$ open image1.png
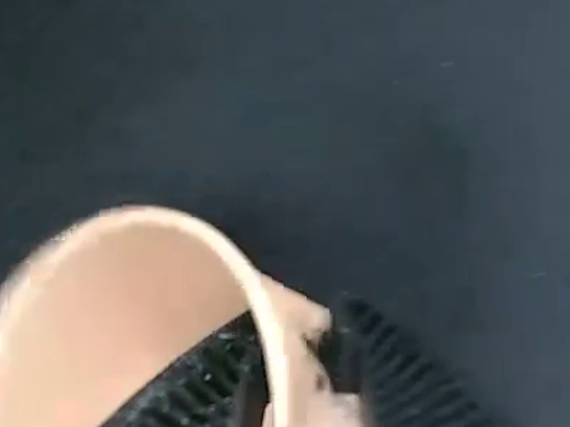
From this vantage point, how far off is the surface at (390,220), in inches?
8.2
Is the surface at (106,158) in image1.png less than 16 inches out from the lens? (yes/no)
yes
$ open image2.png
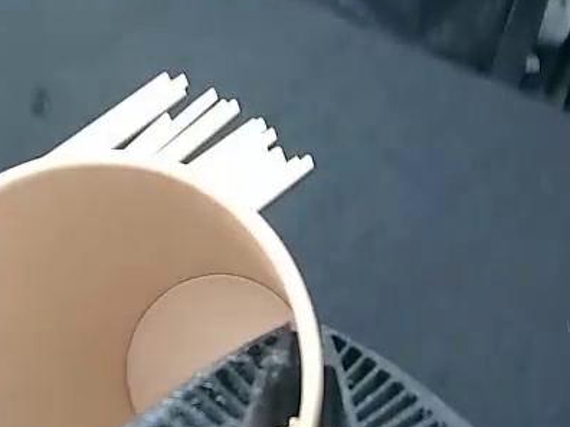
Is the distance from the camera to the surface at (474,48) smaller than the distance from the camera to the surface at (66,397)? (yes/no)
no
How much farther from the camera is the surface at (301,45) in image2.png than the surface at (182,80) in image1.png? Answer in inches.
14.1
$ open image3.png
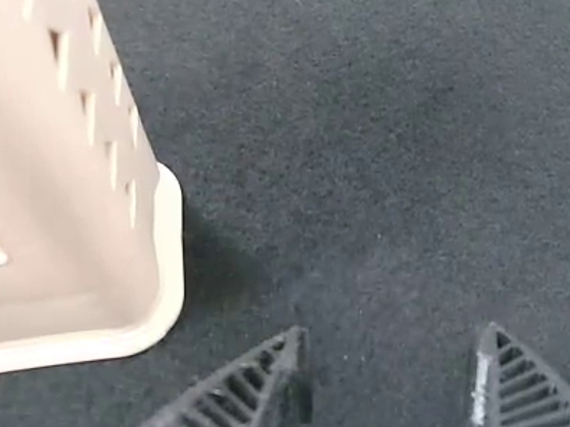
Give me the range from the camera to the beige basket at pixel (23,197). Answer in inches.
5.0
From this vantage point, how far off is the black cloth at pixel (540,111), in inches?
8.4
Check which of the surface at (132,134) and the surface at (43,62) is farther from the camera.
surface at (132,134)
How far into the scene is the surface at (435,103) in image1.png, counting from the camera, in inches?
8.5
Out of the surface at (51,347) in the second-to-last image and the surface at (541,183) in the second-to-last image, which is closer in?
surface at (51,347) in the second-to-last image
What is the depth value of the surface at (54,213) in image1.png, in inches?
6.4
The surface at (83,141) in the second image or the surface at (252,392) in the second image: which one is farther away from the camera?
surface at (83,141) in the second image
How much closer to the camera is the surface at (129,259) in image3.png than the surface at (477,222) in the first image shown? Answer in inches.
2.6
